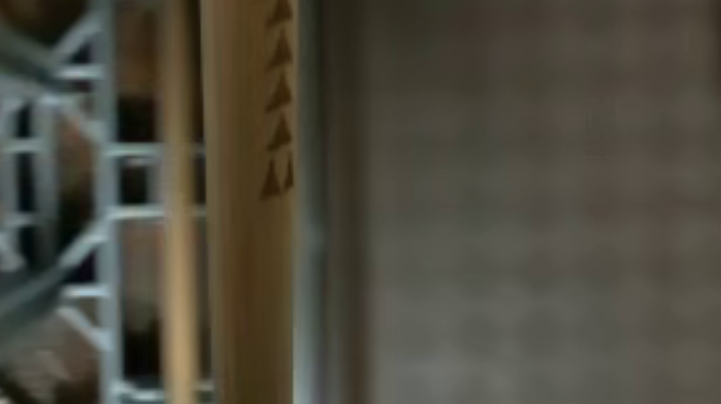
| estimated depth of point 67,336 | 22.2 centimetres |
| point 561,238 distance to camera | 24.4 centimetres |
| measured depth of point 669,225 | 24.9 centimetres |
